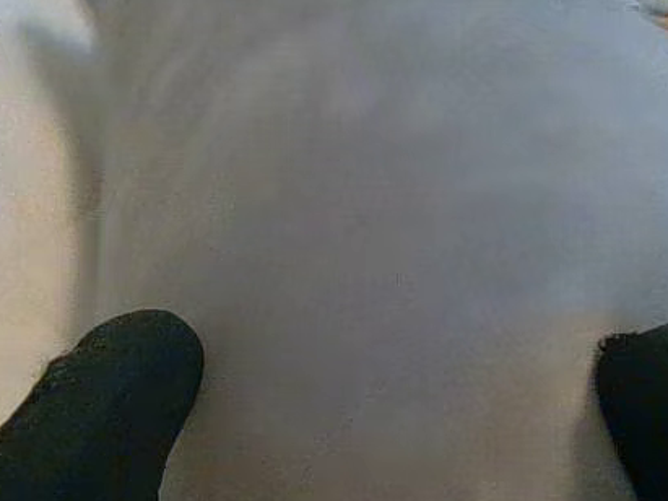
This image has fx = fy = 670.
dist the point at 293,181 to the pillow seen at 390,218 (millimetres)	21
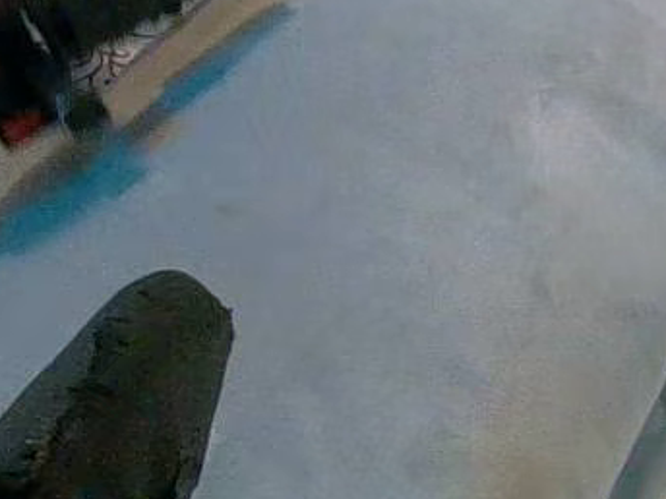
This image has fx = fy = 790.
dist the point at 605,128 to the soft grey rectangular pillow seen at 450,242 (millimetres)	71
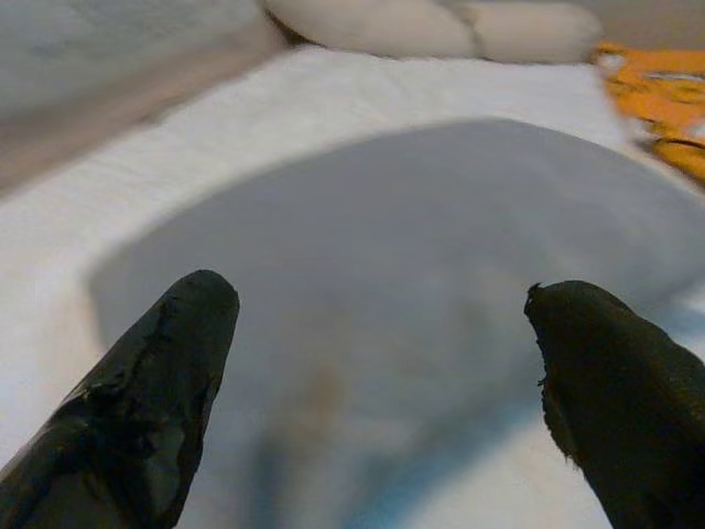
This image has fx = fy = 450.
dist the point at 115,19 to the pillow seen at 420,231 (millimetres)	707
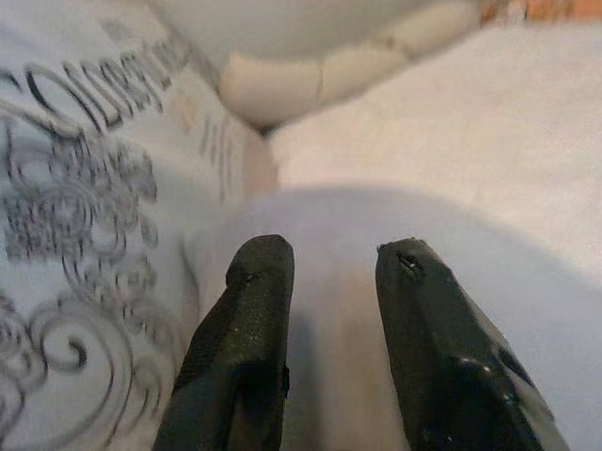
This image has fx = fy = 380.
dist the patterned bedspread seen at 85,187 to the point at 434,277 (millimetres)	214
